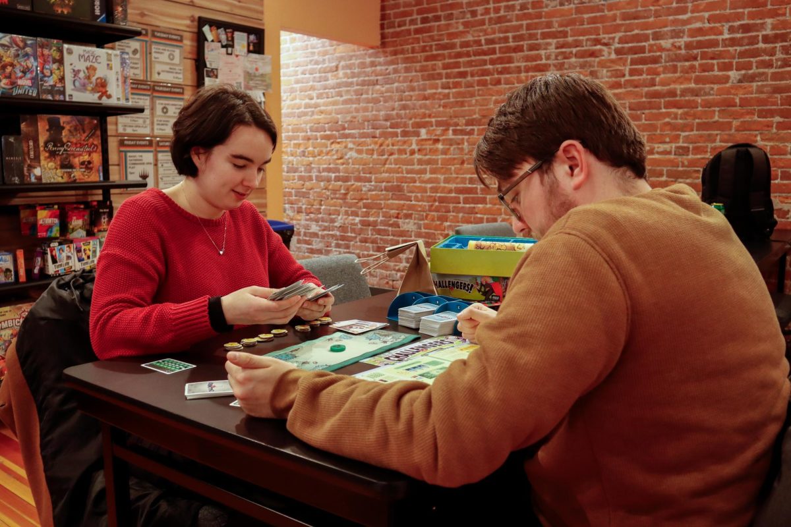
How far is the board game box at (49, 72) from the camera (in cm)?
326.4
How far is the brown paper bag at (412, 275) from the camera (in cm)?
211.5
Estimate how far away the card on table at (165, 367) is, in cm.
145.3
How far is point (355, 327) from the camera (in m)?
1.801
